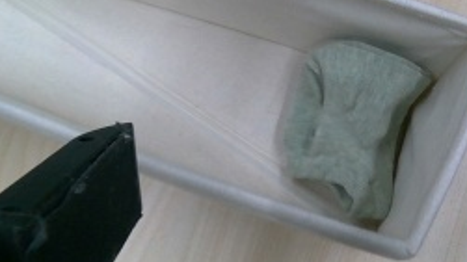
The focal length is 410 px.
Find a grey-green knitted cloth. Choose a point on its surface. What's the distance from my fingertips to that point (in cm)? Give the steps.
Where the fingertips would meet: pixel (324, 145), depth ≈ 11.4 cm
Grey-green knitted cloth: pixel (363, 86), depth ≈ 19.8 cm
Ahead = object depth - fingertip depth = 19.8 - 11.4 = 8.4 cm
Right of the fingertips ≈ 2.6 cm
Down from the fingertips ≈ -2.4 cm
Straight-line distance = √(ahead² + right² + down²) = √(8.4² + 2.6² + (-2.4)²) = 9.1 cm
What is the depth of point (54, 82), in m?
0.268
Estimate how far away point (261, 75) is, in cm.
26.6
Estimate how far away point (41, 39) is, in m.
0.276
